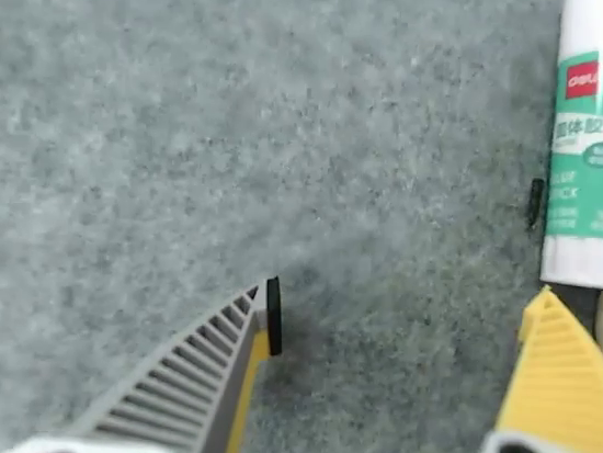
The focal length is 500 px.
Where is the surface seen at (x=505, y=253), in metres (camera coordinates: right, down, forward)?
(0.058, 0.008, 0.141)

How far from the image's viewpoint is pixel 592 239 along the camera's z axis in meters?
0.125

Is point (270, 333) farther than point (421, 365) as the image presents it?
No

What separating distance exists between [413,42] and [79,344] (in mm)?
124

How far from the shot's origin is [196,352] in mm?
100

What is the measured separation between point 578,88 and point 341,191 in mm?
67

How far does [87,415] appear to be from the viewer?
82 mm

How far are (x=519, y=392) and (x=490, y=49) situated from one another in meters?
0.098

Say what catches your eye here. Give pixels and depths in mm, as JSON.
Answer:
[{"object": "glue stick", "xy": [592, 133], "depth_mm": 127}, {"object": "grey cloth", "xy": [180, 123], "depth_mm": 137}]

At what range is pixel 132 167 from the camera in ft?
0.445

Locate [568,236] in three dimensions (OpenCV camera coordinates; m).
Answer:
(0.068, 0.002, 0.128)

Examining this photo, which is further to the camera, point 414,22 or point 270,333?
point 414,22

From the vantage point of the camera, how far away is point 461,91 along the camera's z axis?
0.142 meters

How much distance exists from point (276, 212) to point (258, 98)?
0.032 m

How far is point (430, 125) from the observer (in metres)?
0.141

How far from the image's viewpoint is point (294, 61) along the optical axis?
0.458ft

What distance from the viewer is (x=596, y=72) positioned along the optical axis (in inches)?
5.02
